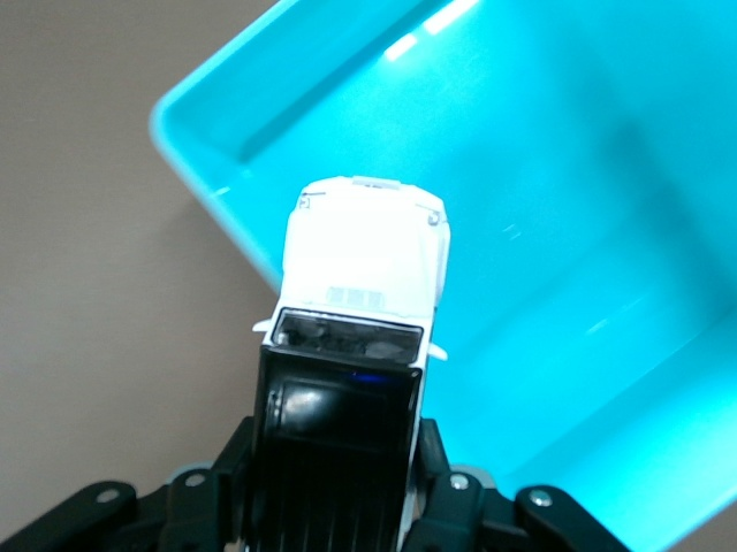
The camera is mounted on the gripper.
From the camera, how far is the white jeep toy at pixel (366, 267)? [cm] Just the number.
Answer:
13.1
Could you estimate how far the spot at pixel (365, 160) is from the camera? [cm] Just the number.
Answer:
28.0
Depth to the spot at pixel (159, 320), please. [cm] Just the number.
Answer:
28.6
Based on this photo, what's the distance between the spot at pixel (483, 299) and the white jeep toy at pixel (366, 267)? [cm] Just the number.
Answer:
18.9
